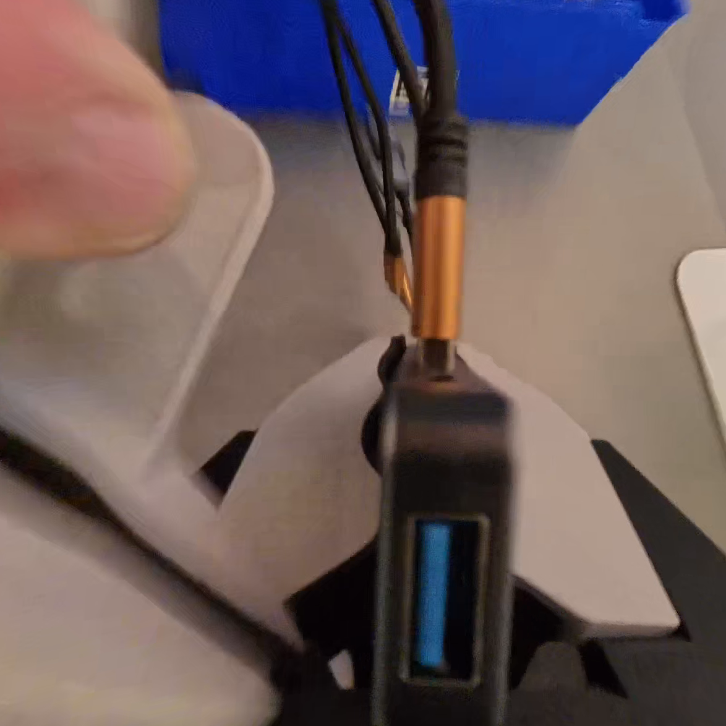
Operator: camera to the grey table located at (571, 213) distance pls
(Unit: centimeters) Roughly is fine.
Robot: It's about 35 cm away.
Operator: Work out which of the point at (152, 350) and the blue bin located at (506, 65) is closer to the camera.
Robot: The point at (152, 350), by the look of it.
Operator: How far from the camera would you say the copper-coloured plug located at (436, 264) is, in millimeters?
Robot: Somewhere near 66 mm.
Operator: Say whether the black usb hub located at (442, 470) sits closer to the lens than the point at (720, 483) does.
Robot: Yes.
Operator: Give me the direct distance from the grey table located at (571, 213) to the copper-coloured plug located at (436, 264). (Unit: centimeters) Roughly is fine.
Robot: About 33 cm apart.
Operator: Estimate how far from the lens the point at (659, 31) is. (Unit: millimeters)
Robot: Approximately 289 mm.
